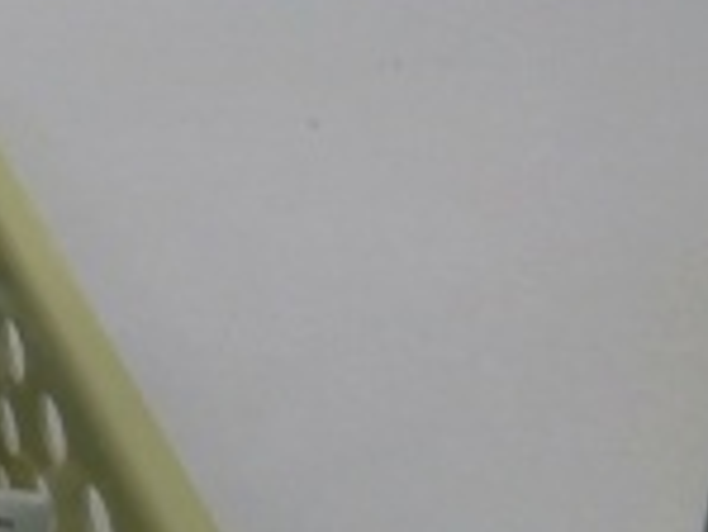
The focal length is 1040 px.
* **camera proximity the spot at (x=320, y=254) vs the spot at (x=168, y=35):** the spot at (x=320, y=254)
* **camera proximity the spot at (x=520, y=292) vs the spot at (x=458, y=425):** the spot at (x=458, y=425)
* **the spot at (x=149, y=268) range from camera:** 25.4 cm
